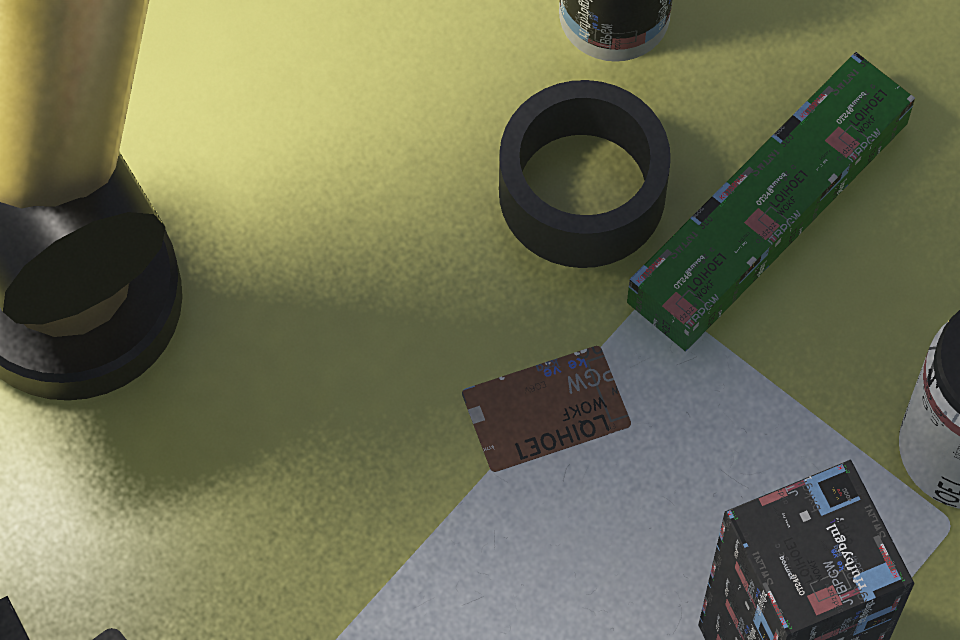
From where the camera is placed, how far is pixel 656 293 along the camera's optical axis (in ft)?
5.486

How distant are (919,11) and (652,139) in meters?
0.208

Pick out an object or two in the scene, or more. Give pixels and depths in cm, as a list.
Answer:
- box (769, 201): 169.5 cm

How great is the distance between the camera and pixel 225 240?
1.725 metres

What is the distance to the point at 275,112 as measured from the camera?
175.9 cm

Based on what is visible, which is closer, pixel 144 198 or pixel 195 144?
pixel 144 198

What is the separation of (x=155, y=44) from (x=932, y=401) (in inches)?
20.94

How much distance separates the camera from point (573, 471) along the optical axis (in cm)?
166.7

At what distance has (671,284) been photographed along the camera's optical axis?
1.674m

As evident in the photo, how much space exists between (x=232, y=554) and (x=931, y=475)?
1.296 feet

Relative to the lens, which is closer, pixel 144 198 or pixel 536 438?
pixel 144 198

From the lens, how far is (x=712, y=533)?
1.653 m

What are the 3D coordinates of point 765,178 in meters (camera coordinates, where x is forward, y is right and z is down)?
(1.701, 0.166, -0.082)

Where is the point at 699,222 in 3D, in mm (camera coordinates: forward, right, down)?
(1690, 127, -56)

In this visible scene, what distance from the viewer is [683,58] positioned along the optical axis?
1773mm

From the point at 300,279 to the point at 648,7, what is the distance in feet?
0.853

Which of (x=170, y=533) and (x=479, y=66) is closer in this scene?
(x=170, y=533)

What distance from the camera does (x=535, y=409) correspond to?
1681 millimetres
